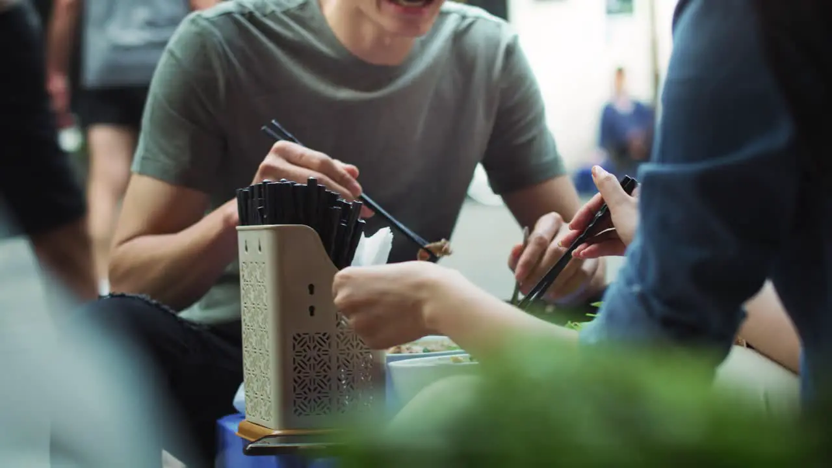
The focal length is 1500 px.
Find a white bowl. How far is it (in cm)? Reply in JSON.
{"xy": [424, 373], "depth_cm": 140.7}
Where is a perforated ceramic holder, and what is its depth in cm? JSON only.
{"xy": [299, 337], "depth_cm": 139.6}
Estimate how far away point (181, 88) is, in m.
1.870
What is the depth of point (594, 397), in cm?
76.6
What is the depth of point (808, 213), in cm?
113.1
